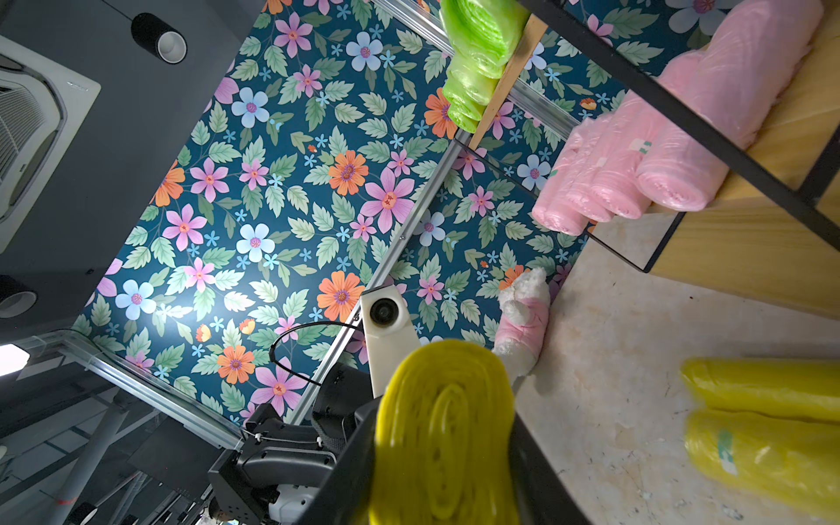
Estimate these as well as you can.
| the yellow roll seen at (444, 418) lateral offset from jaws | 0.2 centimeters right |
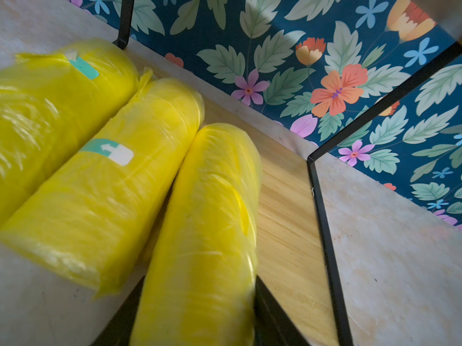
| the shelved yellow roll seen at (220, 197) lateral offset from jaws | 0.9 centimeters right |
